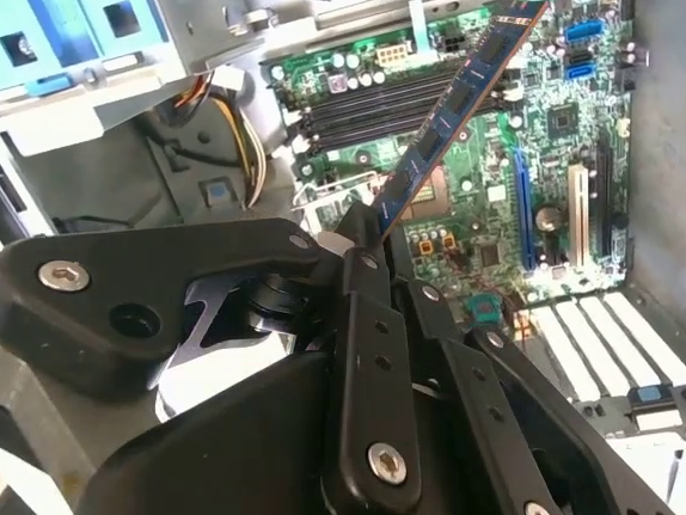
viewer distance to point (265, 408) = 72 mm
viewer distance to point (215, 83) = 302 mm
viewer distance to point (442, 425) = 82 mm
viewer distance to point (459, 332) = 113 mm
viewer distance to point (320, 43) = 320 mm
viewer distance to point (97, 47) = 175 mm
